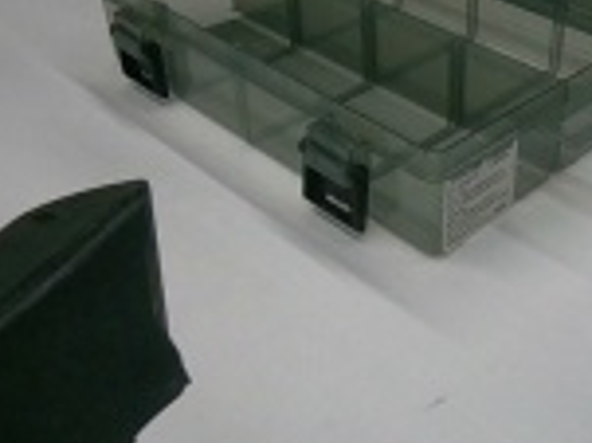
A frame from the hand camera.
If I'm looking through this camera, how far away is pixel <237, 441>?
About 22.5 centimeters.
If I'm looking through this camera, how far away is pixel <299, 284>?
About 26.7 centimeters.
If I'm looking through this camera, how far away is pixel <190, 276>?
About 27.5 centimeters.
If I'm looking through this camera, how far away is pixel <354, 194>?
About 26.9 centimeters.
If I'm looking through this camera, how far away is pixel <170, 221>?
About 29.7 centimeters.
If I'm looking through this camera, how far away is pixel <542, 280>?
About 25.7 centimeters.
